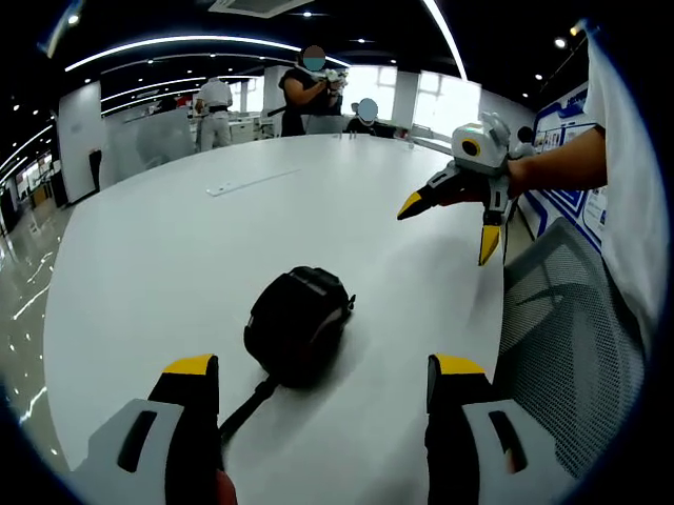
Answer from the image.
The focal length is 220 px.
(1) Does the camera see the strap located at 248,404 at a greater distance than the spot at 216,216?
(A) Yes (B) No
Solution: (B)
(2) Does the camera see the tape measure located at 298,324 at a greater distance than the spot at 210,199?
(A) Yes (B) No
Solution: (B)
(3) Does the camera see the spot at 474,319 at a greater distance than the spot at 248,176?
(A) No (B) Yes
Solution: (A)
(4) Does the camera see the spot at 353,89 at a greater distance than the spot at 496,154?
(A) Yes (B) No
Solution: (A)
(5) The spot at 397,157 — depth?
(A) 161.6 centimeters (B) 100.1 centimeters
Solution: (B)
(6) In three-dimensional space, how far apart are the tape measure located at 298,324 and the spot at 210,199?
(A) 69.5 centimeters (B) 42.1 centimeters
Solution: (B)
